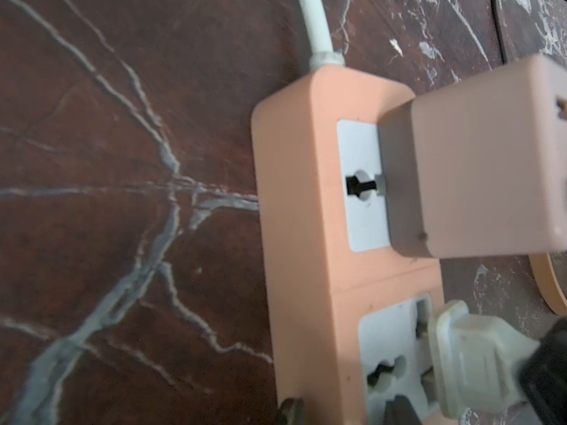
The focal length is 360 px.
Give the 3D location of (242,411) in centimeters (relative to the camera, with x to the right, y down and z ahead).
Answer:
(-1.1, 5.3, 10.5)

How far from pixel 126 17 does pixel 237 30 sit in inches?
1.24

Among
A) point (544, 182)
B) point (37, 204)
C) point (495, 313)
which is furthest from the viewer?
point (495, 313)

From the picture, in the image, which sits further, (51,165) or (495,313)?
(495,313)

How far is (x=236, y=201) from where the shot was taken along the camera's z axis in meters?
0.110

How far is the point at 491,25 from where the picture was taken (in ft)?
0.720

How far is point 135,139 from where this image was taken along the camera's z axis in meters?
0.097

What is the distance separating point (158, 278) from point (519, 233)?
8.6 centimetres

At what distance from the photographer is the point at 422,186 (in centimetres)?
8.6

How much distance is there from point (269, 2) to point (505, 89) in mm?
85

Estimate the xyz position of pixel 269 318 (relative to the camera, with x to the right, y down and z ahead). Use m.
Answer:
(-0.003, 0.030, 0.110)

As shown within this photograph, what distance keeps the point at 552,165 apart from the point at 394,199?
0.039 m

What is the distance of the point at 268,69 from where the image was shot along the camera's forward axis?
4.74 inches

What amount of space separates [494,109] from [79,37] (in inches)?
3.81

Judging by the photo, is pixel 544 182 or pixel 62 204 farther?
pixel 62 204

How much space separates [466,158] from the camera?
0.251 feet

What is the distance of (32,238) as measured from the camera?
0.085 metres

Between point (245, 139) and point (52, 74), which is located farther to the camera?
point (245, 139)

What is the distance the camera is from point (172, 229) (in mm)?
100

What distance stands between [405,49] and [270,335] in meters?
0.135

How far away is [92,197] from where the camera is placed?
0.091 metres

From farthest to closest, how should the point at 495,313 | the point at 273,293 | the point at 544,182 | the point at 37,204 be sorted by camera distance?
the point at 495,313
the point at 273,293
the point at 37,204
the point at 544,182

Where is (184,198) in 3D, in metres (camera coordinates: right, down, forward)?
(-0.026, -0.003, 0.102)
